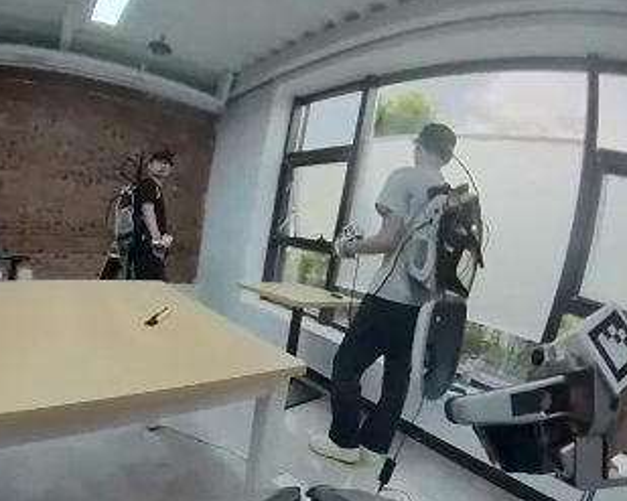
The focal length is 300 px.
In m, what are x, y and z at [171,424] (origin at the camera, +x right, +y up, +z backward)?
(-0.639, -0.742, -1.115)

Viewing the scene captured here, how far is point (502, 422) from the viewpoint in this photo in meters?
0.209

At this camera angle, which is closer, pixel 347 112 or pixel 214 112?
pixel 347 112

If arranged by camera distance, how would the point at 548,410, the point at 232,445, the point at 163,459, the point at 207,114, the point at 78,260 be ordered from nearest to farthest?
1. the point at 548,410
2. the point at 163,459
3. the point at 232,445
4. the point at 78,260
5. the point at 207,114

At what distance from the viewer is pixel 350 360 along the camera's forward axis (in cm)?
119.7

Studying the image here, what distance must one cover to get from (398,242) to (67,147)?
2995 millimetres

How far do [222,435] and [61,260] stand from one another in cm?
255.6

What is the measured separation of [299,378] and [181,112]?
118.64 inches

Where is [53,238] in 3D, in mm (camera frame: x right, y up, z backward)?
(-2408, 271, -2420)

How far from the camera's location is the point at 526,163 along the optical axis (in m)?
1.679

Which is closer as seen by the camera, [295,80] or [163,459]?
[163,459]

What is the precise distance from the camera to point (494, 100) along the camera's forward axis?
1860 mm

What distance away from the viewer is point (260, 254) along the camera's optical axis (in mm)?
2997

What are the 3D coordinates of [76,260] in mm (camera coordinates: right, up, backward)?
(-2309, 37, -2593)

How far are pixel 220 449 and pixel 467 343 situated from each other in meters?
1.524

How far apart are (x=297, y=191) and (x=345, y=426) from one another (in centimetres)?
226.4

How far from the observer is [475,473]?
3.931 ft

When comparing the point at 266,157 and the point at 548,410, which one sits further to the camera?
the point at 266,157

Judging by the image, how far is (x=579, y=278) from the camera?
54.29 inches

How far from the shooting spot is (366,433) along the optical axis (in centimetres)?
117.6

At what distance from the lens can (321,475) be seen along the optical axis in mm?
1021

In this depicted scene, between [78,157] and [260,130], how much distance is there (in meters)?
1.723

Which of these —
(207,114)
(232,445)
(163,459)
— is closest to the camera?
(163,459)
